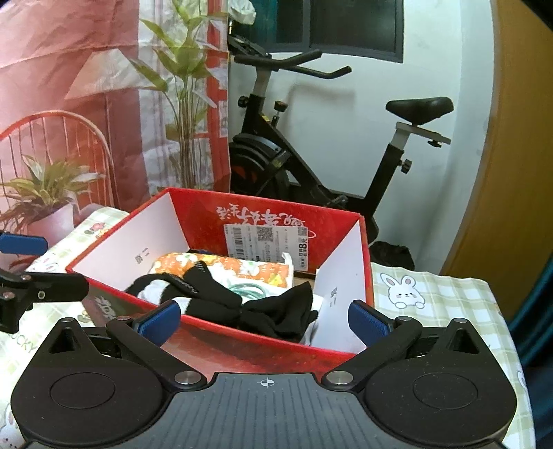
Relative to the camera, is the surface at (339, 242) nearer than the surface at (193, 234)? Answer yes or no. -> Yes
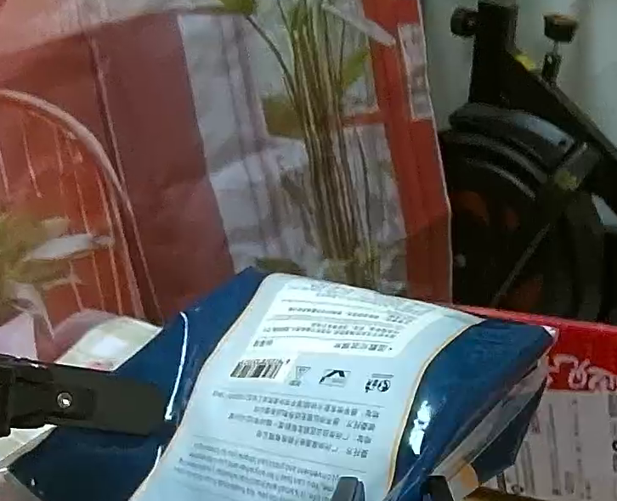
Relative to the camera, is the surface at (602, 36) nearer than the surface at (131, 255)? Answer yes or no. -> No
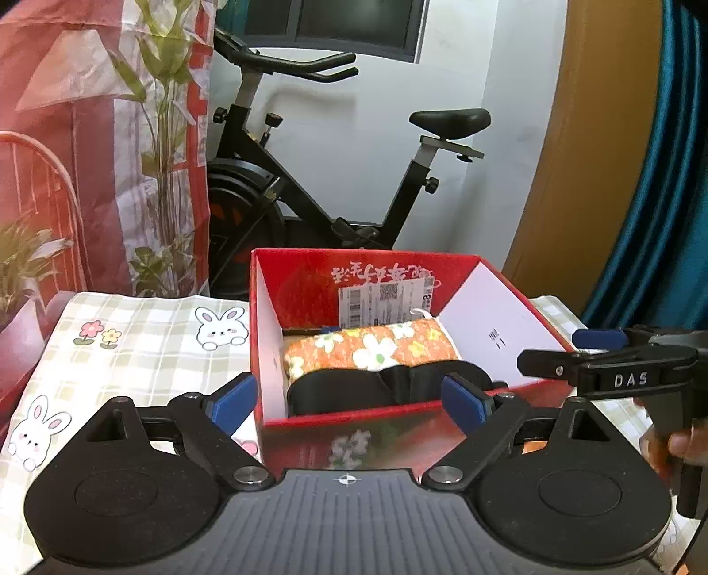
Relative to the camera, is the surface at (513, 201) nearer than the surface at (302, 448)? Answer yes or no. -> No
